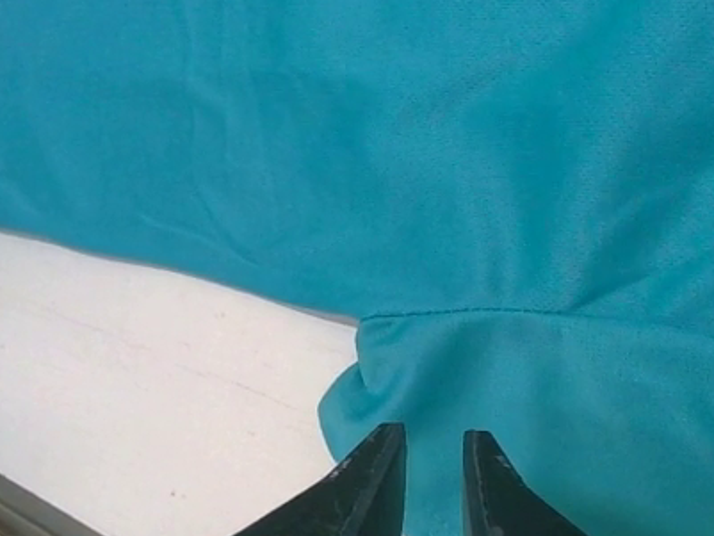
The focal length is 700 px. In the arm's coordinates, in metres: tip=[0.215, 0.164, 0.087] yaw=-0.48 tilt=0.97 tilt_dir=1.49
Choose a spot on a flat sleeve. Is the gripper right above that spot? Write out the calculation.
Flat sleeve: pixel (638, 449)
Spot straight below the gripper: (559, 421)
Error right in the image ≈ 0.024 m
Error up in the image ≈ -0.007 m
Image right, in the arm's axes = (cos(yaw), sin(yaw)) = (cos(-0.48), sin(-0.48)) = (0.887, -0.462)
Image up, in the arm's axes = (-sin(yaw), cos(yaw)) = (0.462, 0.887)
Move = error right × image right + error up × image up = 0.024 × (0.887, -0.462) + (-0.007) × (0.462, 0.887) = (0.018, -0.017) m
New position = tip + move = (0.215, 0.164) + (0.018, -0.017) = (0.233, 0.147) m
Length of the move = √(0.018² + (-0.017)²) = 0.025 m
Lined up (within 0.02 m)? 0.025 ≥ 0.02, so no
